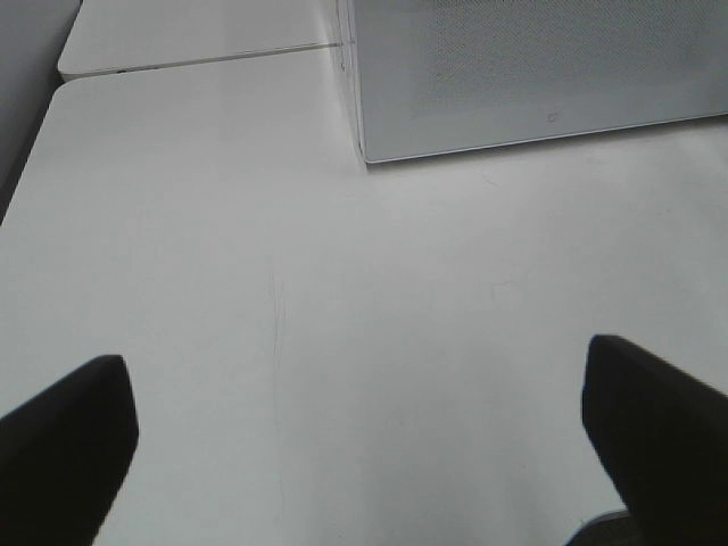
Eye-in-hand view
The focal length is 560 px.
1. After a 80 cm push forward along its pointing axis, is the end effector still shy of the microwave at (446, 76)?
no
2. Is it an upward or downward move in the gripper's image to point at the microwave?
up
3. how much to nudge the hand left or right for the microwave
Report lengths in centimeters. Digits only. Positive means right.
7.6
